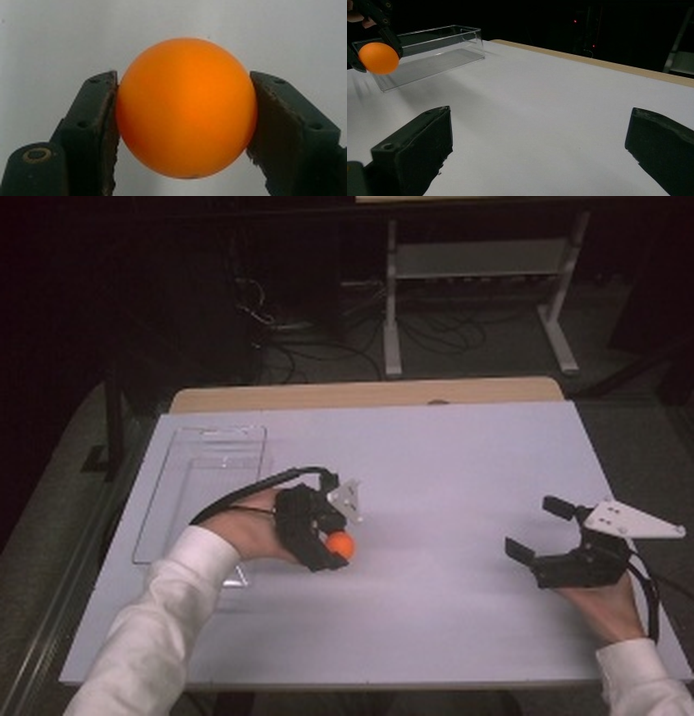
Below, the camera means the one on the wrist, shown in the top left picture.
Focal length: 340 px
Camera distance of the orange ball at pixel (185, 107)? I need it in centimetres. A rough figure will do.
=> 7 centimetres.
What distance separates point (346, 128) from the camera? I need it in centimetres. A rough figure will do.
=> 20 centimetres.
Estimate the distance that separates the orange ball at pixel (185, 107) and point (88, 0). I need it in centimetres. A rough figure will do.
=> 15 centimetres.
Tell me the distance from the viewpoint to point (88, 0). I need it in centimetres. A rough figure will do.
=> 20 centimetres.
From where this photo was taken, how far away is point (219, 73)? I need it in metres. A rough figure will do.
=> 0.08 metres.
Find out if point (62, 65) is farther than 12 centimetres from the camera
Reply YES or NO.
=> YES.
